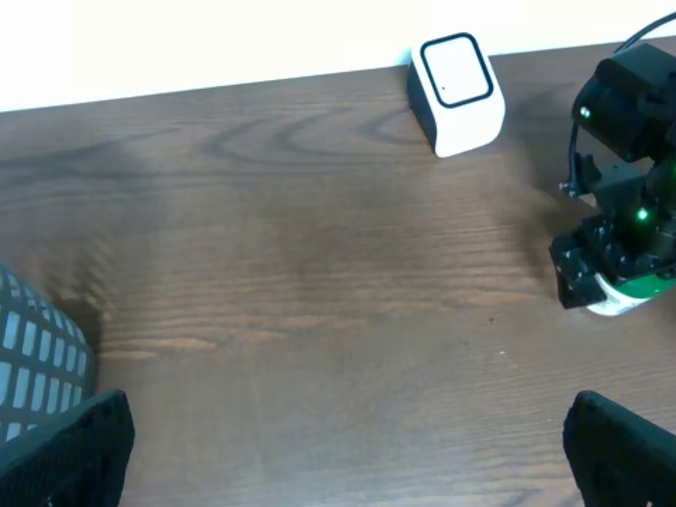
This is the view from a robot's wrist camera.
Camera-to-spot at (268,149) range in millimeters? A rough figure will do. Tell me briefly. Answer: Somewhere near 577 mm.
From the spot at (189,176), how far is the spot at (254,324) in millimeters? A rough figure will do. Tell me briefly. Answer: approx 208 mm
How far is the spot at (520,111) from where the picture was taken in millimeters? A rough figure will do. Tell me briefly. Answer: 598 mm, roughly.
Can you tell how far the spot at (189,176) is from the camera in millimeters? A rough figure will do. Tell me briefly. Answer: The spot at (189,176) sits about 562 mm away.
